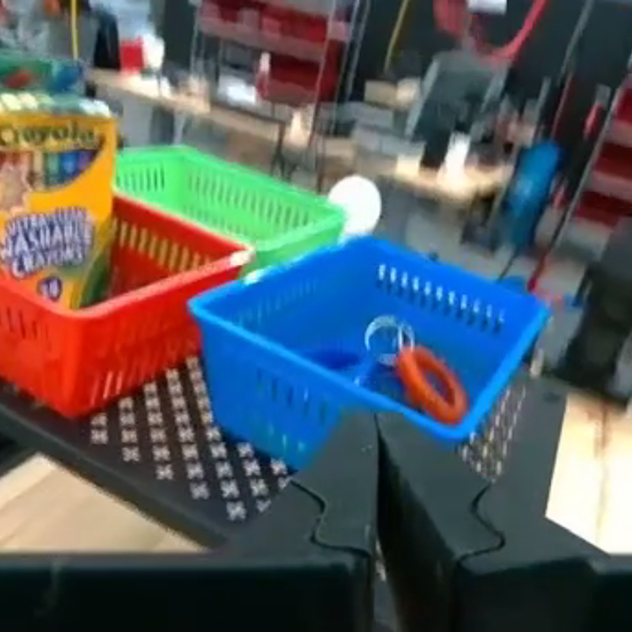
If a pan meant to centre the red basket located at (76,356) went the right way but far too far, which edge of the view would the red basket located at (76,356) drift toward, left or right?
Right
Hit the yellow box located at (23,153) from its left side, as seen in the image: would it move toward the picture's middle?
Yes
